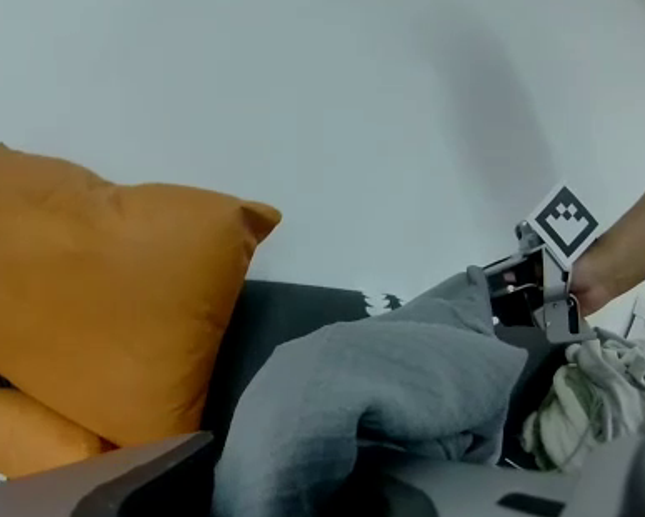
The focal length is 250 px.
Quick check: how far is the spot at <137, 379> from the spot at <129, 239> (millimetres)? Just the number.
Answer:
145
Can you tell if the spot at <137, 379> is closer to the camera than the spot at <360, 247>?
Answer:
yes
What is the Euclidean distance between the spot at <55, 184> and the spot at <360, 247> (millimetres)? Just the number.
Answer:
457
Distance of the spot at <212, 125> from the lens (millimetres)? Just the number.
Answer:
376
depth of the spot at <129, 239>
In millimetres, please. Just the number.
Answer:
191
Along the viewing direction, how far away is the spot at <55, 184> (millimetres)? Just the number.
Answer:
187
the depth at the spot at <405, 104> (millimetres)? Just the number.
Answer:
463
How far is it from the spot at <405, 104> over to the spot at <212, 125> (millimetres)? Just the number.
Answer:
350
